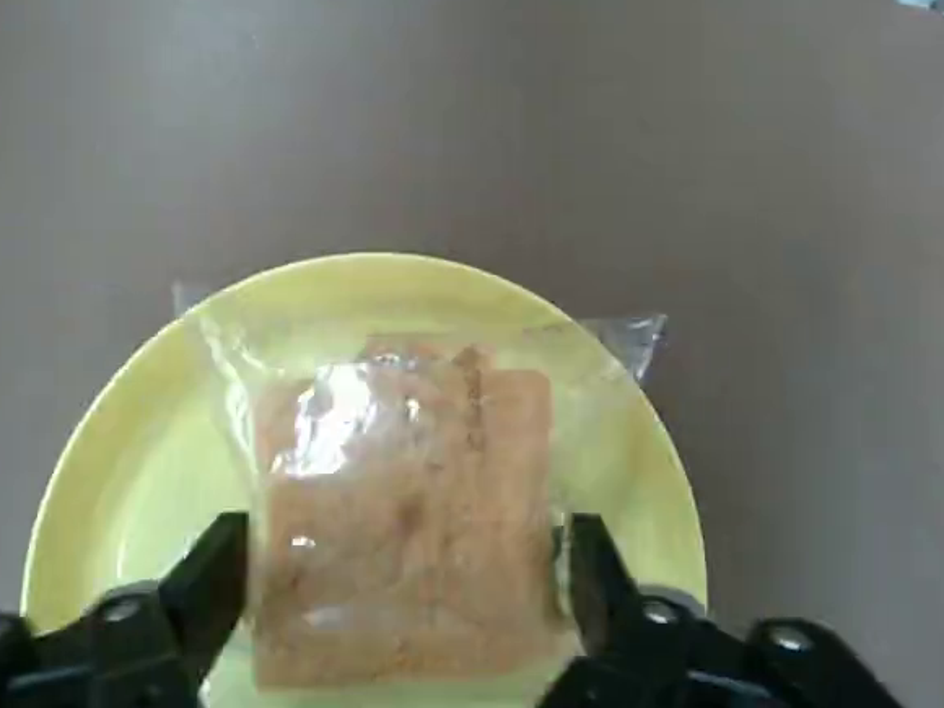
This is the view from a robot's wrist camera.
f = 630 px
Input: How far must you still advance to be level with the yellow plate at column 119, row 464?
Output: Roughly 2.4 centimeters
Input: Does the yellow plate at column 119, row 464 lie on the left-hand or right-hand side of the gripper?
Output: Left
